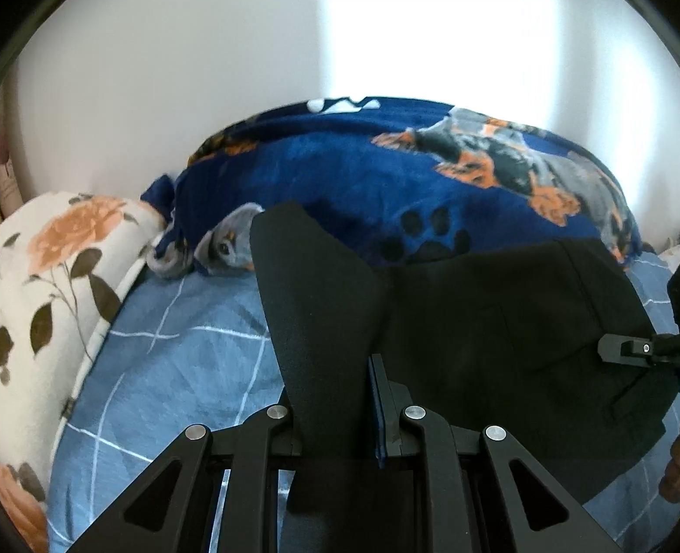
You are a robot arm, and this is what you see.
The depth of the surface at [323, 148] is 0.23m.
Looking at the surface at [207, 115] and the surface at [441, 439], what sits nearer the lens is the surface at [441, 439].
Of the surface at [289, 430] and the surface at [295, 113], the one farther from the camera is the surface at [295, 113].
